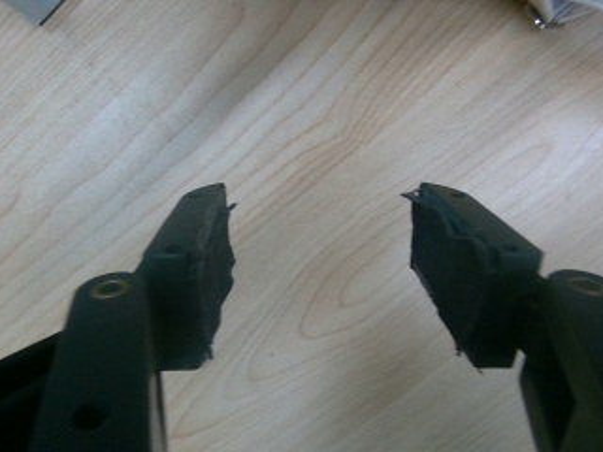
Query: How far does the camera sit from point 466,407? A rough figure will do. Tell me briefly.
Result: The camera sees point 466,407 at a depth of 18 centimeters.
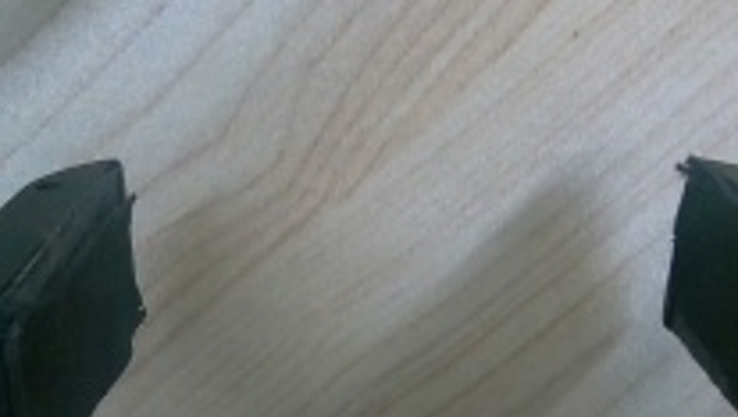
Query: How far does the camera sit from point 429,187? A rough figure will do. Tell me briefly.
Result: The camera sees point 429,187 at a depth of 11 centimeters.
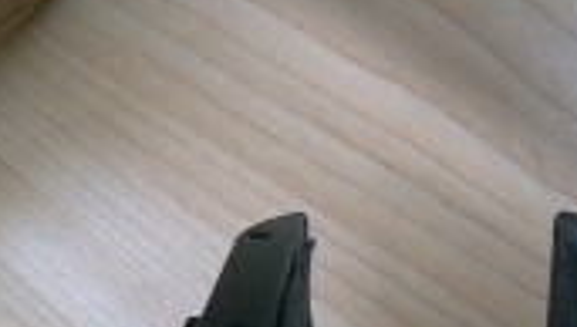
Query: How far does the camera sit from point 328,227? A rough figure will do. Tell me briefly.
Result: The camera sees point 328,227 at a depth of 15 centimeters.
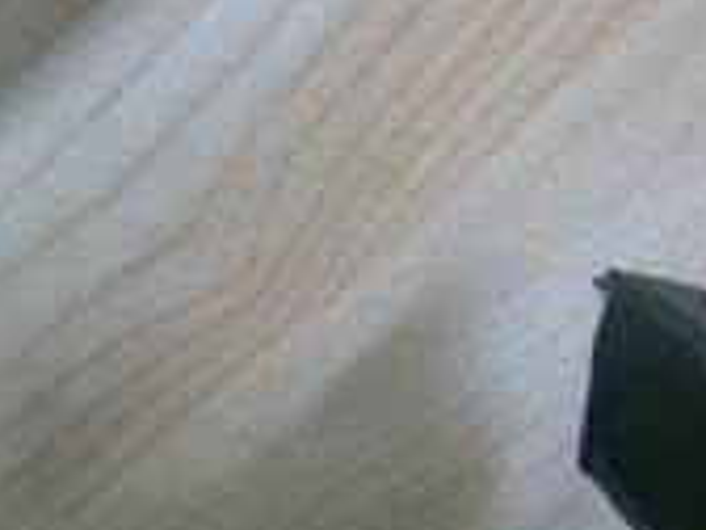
Query: How far does the camera sit from point 540,65? A rough figure will do. Tell me briefly.
Result: The camera sees point 540,65 at a depth of 13 centimeters.
